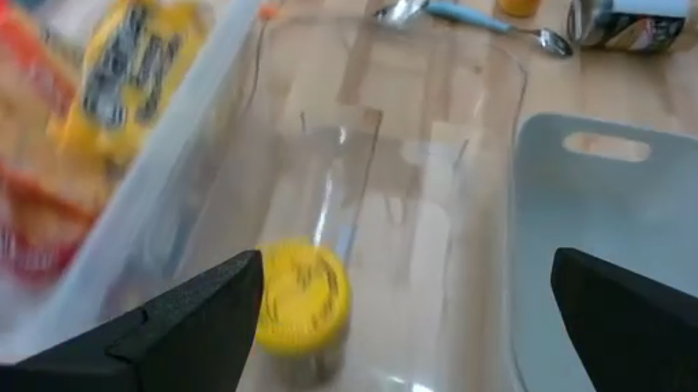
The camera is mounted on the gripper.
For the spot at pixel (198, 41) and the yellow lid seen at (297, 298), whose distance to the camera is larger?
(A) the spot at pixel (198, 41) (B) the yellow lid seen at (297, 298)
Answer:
A
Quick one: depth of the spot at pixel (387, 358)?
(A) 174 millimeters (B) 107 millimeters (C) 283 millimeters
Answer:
C
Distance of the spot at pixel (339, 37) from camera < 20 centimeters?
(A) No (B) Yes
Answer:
A
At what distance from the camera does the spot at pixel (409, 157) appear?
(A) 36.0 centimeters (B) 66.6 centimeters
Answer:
A
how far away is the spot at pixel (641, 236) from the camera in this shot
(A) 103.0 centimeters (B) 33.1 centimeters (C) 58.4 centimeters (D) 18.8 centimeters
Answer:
B
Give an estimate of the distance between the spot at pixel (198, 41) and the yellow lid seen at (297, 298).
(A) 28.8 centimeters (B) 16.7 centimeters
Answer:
B
